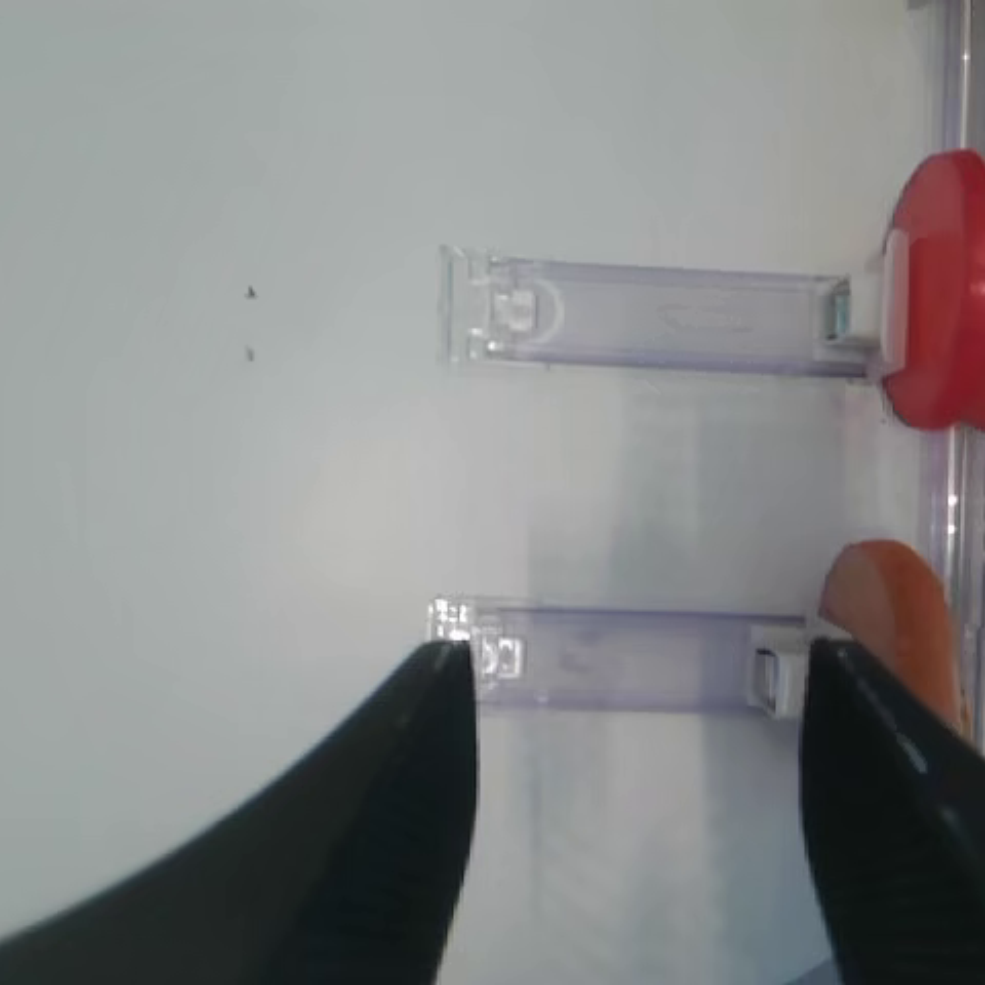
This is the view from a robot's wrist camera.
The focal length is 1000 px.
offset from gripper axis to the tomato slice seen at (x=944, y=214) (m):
right by 0.088, up by 0.027
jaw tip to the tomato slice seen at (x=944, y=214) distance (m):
0.207
